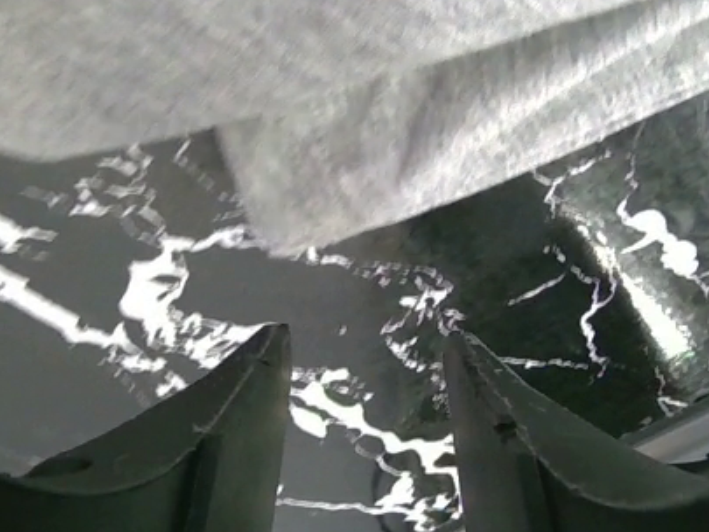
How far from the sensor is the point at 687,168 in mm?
155

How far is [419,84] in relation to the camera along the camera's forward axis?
0.137m

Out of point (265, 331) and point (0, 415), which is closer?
point (265, 331)

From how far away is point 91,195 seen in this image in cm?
15.1

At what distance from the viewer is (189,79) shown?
123 millimetres

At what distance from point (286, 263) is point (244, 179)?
0.085 feet

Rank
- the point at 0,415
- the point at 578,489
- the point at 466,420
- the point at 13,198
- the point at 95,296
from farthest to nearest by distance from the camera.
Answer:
the point at 0,415
the point at 95,296
the point at 13,198
the point at 466,420
the point at 578,489

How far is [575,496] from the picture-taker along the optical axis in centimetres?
6.2

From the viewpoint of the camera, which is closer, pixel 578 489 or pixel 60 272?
pixel 578 489

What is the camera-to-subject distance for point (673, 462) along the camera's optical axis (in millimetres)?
241

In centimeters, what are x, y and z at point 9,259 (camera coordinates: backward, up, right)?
(-16.2, 0.1, -8.1)

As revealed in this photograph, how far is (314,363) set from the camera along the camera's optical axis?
19.2 centimetres

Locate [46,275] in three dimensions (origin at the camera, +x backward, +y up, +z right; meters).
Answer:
(-0.166, -0.002, -0.074)

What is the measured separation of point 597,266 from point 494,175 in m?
0.043

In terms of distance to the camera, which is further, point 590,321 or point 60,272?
point 590,321

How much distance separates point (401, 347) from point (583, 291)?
0.169ft

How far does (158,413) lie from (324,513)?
0.168 m

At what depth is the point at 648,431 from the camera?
225 mm

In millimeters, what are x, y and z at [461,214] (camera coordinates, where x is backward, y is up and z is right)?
(-160, 12, 25)

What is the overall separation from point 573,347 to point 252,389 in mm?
117

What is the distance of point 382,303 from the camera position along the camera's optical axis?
0.586ft

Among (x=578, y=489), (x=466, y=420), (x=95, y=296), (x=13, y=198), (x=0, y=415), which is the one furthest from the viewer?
(x=0, y=415)

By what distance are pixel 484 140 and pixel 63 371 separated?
0.422 ft
